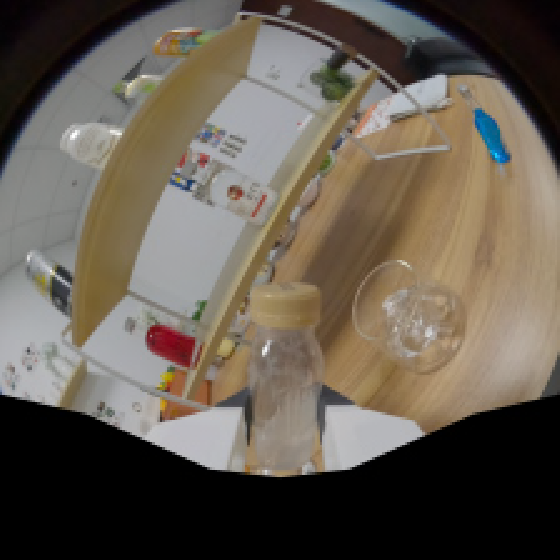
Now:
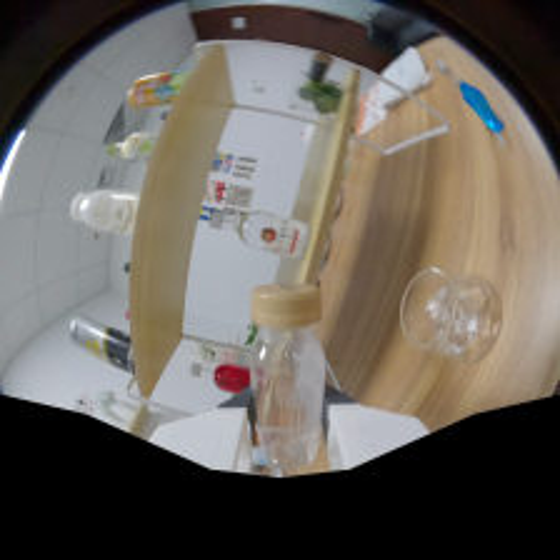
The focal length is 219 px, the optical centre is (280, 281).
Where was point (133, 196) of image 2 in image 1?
[119, 131]
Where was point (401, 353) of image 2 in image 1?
[346, 352]
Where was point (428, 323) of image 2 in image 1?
[382, 321]
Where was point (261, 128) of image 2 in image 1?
[261, 112]
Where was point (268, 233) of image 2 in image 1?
[235, 192]
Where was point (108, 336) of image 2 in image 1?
[56, 274]
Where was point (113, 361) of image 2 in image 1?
[55, 301]
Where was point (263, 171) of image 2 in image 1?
[250, 153]
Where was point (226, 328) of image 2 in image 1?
[175, 301]
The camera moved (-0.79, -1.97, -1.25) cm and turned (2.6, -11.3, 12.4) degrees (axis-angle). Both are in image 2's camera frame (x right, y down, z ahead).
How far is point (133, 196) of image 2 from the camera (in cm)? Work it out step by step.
Same point in image 1: (119, 131)
Lens distortion: too large to triangulate
Depth by eye: about 18.1 cm
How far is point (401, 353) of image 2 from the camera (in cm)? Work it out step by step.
Same point in image 1: (346, 352)
Lens distortion: too large to triangulate
Depth by eye: about 24.6 cm
